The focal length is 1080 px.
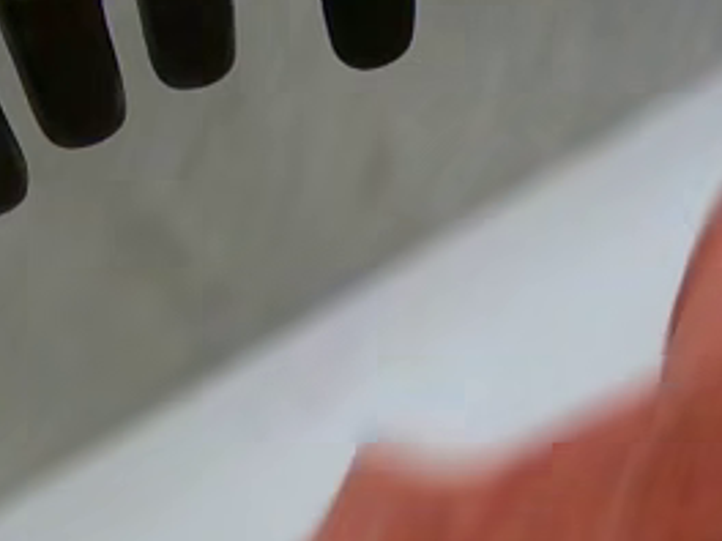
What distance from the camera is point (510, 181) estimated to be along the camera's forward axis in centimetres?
87.1

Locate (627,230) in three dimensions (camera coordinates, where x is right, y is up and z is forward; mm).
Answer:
(158, 22, 642)

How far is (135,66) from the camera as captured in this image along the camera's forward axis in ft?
2.386

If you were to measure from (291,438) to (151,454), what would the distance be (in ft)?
0.420

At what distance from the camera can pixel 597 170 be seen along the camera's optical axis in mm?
824

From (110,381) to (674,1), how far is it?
0.576 meters

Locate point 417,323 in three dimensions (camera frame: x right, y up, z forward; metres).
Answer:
(0.034, -0.034, 0.654)

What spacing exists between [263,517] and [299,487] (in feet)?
0.076

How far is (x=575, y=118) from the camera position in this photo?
899mm

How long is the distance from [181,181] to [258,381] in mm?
151

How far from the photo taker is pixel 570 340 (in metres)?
0.517

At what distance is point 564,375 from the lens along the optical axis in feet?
1.580

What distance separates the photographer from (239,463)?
56.2 centimetres

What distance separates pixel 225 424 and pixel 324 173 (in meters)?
0.233

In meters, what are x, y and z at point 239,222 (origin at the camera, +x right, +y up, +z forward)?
(-0.085, 0.031, 0.765)

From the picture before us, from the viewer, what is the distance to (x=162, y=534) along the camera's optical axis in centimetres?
51.6

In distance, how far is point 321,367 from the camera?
2.157 feet

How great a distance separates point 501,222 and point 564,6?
0.207 m
